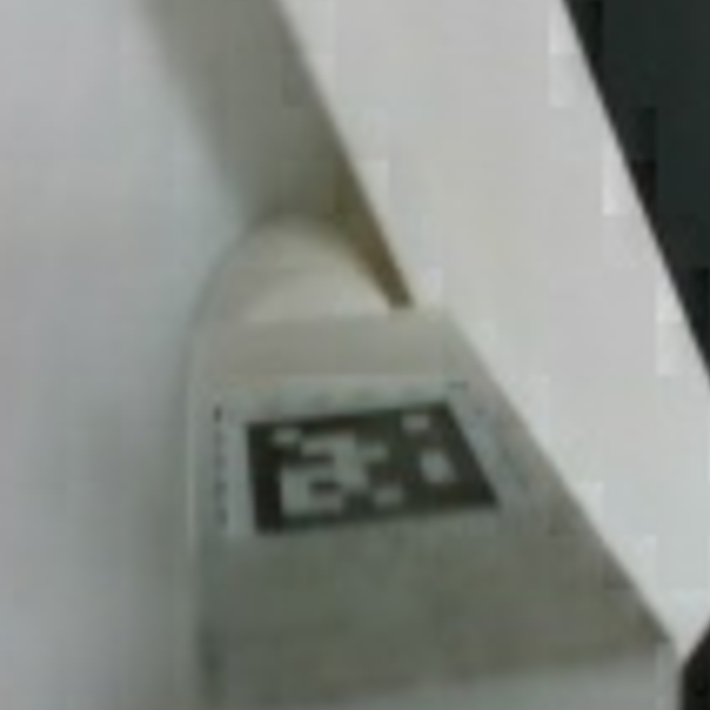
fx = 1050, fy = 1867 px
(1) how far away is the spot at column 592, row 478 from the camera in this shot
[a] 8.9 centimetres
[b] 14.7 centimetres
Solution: b
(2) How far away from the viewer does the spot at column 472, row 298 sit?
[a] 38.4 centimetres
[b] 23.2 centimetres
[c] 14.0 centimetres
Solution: c
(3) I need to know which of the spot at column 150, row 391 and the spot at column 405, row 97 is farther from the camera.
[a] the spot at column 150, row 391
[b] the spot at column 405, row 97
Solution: a
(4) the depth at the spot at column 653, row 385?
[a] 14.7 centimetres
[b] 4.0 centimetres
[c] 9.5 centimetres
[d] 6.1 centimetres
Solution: a
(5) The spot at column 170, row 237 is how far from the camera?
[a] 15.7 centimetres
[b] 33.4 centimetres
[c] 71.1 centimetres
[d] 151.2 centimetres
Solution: a
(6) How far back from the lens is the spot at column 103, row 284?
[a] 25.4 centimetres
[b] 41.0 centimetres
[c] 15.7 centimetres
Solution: c
